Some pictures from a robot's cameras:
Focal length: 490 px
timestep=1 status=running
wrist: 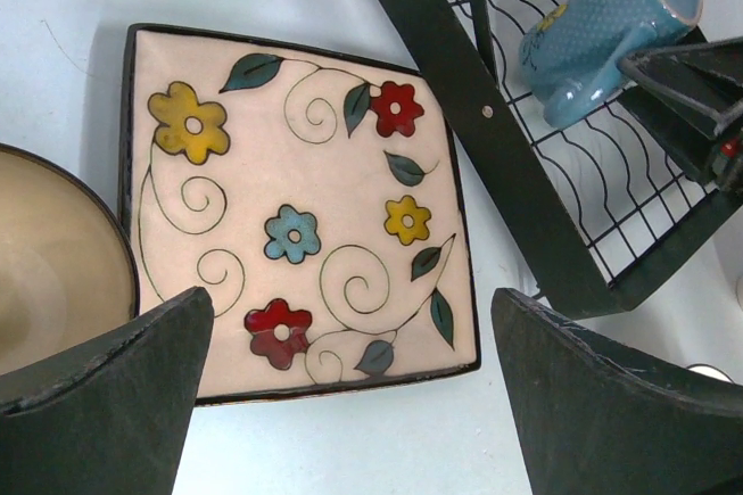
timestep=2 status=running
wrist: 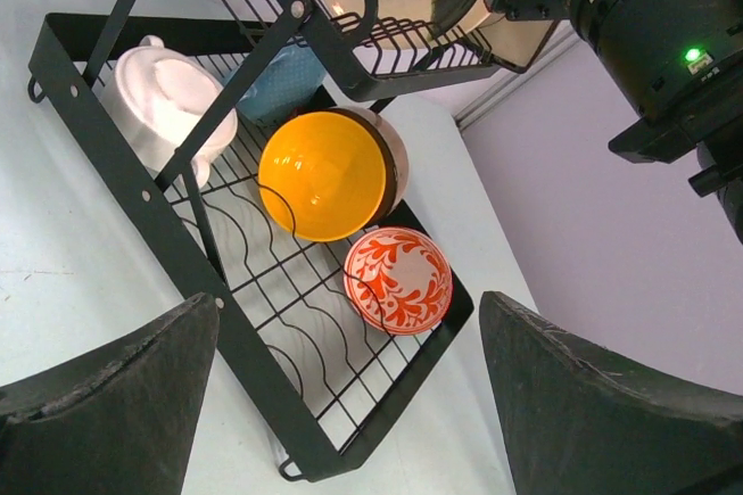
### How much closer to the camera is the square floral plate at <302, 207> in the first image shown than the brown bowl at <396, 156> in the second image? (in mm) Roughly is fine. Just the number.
170

